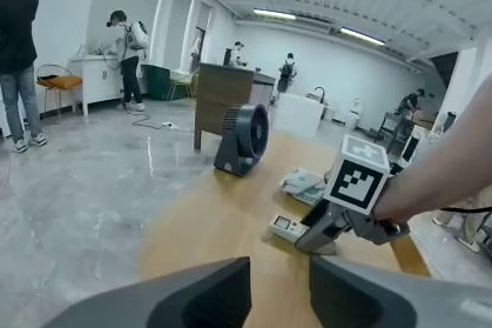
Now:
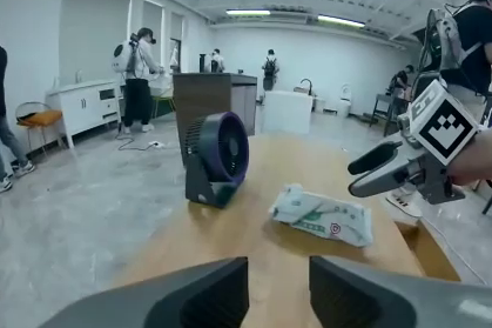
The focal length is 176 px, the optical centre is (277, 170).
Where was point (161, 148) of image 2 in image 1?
[174, 130]
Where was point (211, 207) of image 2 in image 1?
[233, 176]
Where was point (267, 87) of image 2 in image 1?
[281, 89]
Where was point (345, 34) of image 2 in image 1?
[364, 50]
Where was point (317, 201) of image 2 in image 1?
[317, 179]
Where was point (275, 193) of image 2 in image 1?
[284, 172]
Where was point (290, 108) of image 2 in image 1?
[300, 113]
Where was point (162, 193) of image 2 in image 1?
[172, 169]
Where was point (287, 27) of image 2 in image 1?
[309, 34]
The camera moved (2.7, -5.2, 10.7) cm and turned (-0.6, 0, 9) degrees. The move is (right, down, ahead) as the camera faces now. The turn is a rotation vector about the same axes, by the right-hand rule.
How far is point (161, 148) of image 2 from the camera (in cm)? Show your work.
Match in image 1: (174, 130)
Lens distortion: too large to triangulate
Depth by eye ≈ 174.9 cm
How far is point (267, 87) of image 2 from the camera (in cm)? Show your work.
Match in image 1: (281, 89)
Lens distortion: too large to triangulate
Depth by eye ≈ 495.6 cm
